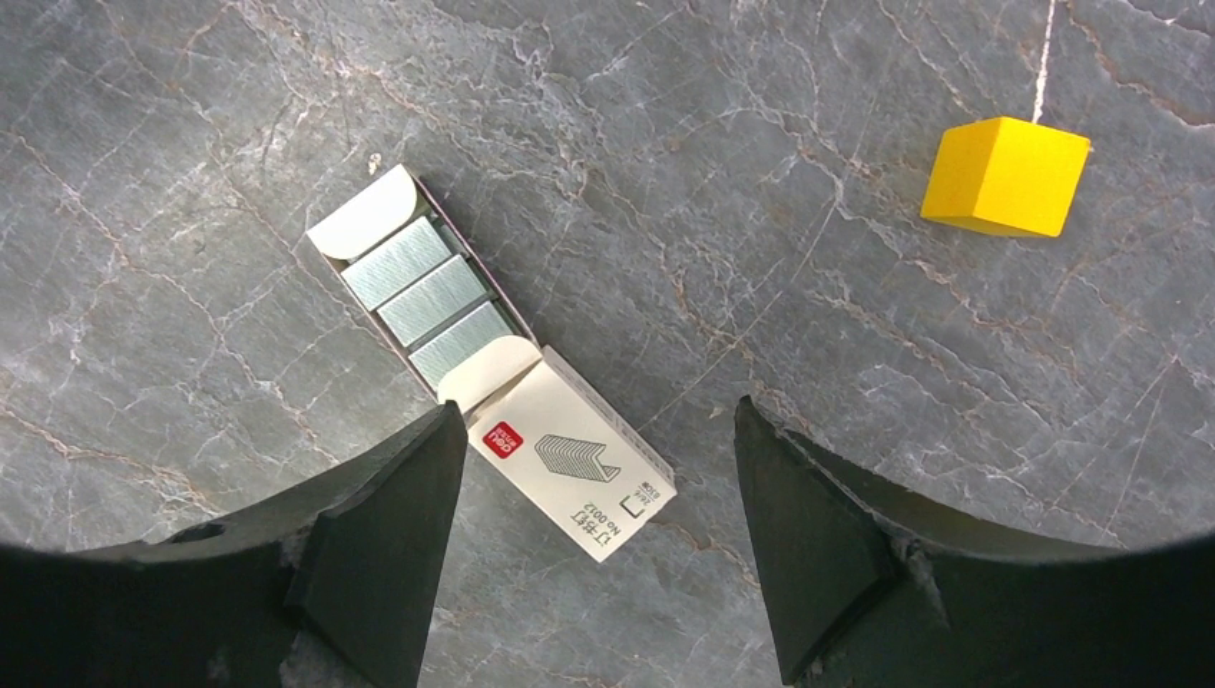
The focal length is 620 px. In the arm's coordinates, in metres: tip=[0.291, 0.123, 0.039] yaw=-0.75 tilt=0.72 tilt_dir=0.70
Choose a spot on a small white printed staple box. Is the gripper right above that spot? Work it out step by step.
Small white printed staple box: at (555, 437)
Spot straight below the gripper: (592, 399)
Offset right in the image ≈ -0.010 m
Offset up in the image ≈ -0.010 m
Image right, in the arm's axes = (cos(yaw), sin(yaw)) = (cos(-0.75), sin(-0.75)) = (0.732, -0.682)
Image up, in the arm's axes = (-sin(yaw), cos(yaw)) = (0.682, 0.732)
Move = offset right × image right + offset up × image up = -0.010 × (0.732, -0.682) + (-0.010) × (0.682, 0.732) = (-0.014, 0.000) m
New position = tip + move = (0.291, 0.123) + (-0.014, 0.000) = (0.277, 0.123) m
Distance to move = √((-0.014)² + 0.000²) = 0.014 m
Lined up (within 0.02 m)? 0.014 < 0.02, so yes
